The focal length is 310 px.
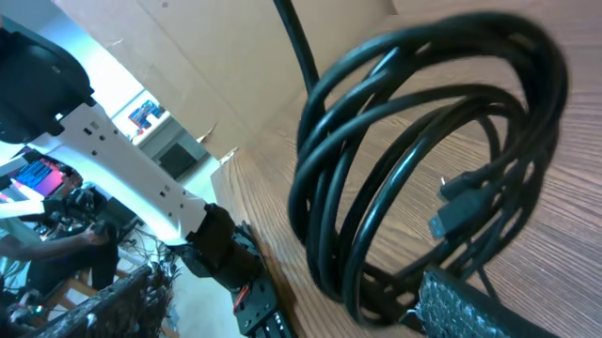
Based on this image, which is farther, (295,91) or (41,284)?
(41,284)

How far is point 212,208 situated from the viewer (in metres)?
0.436

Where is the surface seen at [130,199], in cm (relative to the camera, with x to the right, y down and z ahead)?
(-20.4, 3.9, 36.9)

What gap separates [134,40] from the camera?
2.749ft

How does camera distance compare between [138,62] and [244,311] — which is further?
[138,62]

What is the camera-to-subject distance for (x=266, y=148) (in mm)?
882

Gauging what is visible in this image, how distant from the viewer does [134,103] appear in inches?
135.83

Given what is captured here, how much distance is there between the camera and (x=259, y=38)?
3.092 ft

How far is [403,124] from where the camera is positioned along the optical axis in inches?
22.42

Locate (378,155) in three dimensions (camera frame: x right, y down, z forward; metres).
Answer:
(0.146, -0.022, 0.553)

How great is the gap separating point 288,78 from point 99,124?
2.438 ft

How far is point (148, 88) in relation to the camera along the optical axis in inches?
35.05

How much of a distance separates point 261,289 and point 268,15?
800 millimetres

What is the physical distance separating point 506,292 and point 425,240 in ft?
0.336

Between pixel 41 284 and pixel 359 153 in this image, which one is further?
pixel 41 284

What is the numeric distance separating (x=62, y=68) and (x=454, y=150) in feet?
1.637

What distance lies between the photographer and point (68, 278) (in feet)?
5.758
